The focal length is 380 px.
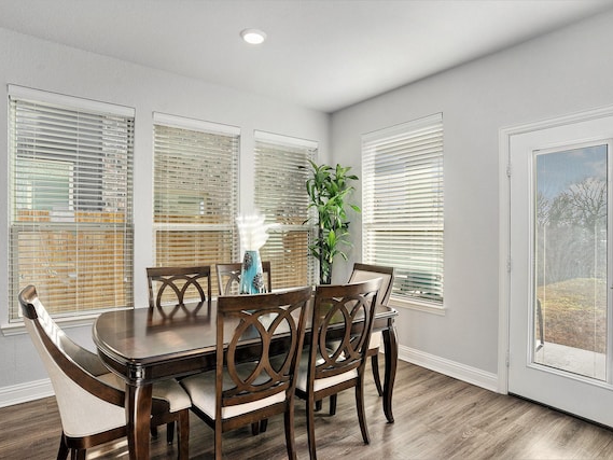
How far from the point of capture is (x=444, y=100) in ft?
11.6

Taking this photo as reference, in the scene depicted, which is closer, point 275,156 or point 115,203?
point 115,203

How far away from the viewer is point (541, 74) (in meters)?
2.88

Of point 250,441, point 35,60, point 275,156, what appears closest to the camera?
point 250,441

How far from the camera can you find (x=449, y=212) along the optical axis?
3.53m

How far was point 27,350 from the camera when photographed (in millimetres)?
2952

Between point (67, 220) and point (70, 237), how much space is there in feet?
0.47

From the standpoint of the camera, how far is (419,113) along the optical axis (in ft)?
12.4

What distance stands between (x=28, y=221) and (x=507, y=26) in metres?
3.88

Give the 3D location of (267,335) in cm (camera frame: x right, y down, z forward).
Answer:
(-19, 51, 182)

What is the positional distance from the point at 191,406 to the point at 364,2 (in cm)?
262

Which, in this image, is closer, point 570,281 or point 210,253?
point 570,281

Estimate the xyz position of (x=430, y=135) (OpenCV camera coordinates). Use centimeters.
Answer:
(121, -93, 372)

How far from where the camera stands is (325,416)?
2.67 metres

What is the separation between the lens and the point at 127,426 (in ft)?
5.37

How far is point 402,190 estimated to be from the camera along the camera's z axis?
4006 mm

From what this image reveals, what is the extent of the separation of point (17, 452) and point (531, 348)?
3.51m

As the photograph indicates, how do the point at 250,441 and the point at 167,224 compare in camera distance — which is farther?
the point at 167,224

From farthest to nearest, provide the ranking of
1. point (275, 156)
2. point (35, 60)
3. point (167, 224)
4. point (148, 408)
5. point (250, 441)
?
point (275, 156)
point (167, 224)
point (35, 60)
point (250, 441)
point (148, 408)

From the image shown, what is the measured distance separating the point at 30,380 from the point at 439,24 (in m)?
4.07

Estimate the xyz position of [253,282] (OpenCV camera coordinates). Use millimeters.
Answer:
(-346, 345, 2495)

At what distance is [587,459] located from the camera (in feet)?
7.18

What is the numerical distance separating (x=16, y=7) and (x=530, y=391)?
4577 millimetres
